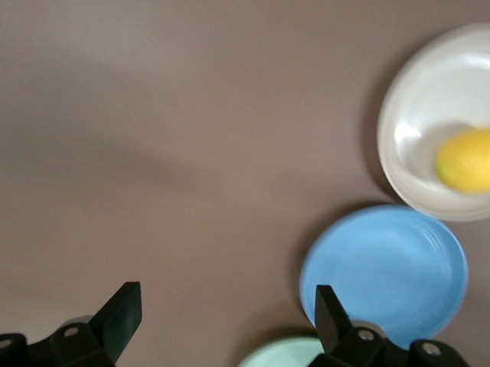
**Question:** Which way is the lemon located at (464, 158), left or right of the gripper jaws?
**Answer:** Right.

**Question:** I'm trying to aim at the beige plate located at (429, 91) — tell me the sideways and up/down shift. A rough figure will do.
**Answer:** Right 20 centimeters, then up 15 centimeters.

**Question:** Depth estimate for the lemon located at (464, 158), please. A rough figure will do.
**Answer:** 29 centimeters.

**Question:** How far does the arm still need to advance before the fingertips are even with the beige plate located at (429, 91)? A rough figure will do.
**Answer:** 16 centimeters.

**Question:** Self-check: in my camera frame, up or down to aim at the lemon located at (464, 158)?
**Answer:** Up.

